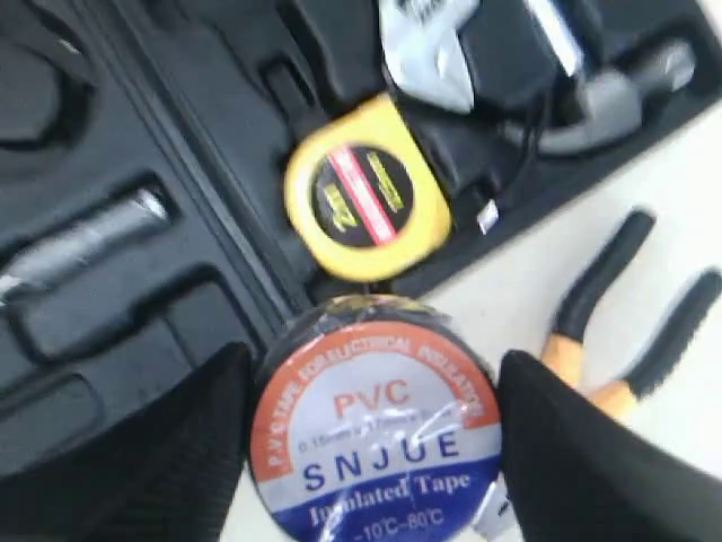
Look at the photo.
depth of the dark tape roll at pixel (x=379, y=442): 113 millimeters.
the spot at (x=307, y=487)–the dark tape roll at pixel (x=379, y=442) distance: 17 millimeters.
the seated tape measure at pixel (x=366, y=202) z distance from camera: 209 millimeters.
